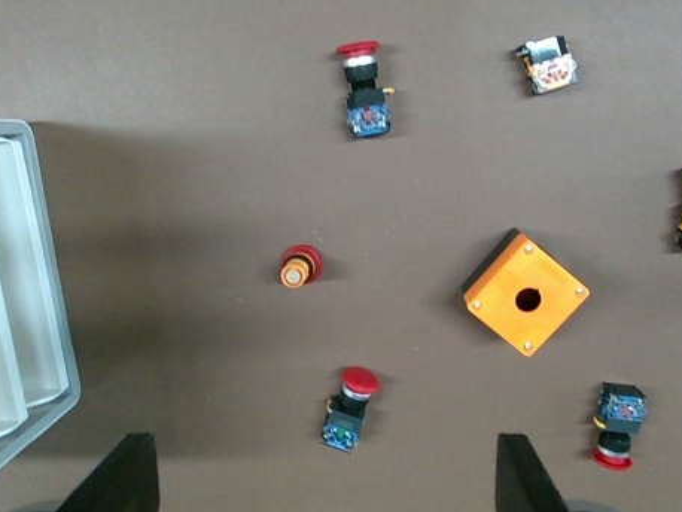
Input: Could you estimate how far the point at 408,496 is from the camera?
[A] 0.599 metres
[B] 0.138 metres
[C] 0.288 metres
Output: [A]
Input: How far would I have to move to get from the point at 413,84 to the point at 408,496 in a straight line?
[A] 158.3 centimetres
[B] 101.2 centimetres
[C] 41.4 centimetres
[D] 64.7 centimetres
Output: [C]
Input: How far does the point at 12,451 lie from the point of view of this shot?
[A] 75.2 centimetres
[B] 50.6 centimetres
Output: [B]
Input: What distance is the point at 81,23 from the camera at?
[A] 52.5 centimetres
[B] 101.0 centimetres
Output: [A]
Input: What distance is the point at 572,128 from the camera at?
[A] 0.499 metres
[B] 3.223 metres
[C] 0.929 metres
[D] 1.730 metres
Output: [A]
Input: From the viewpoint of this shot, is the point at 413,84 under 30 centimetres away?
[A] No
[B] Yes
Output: [A]
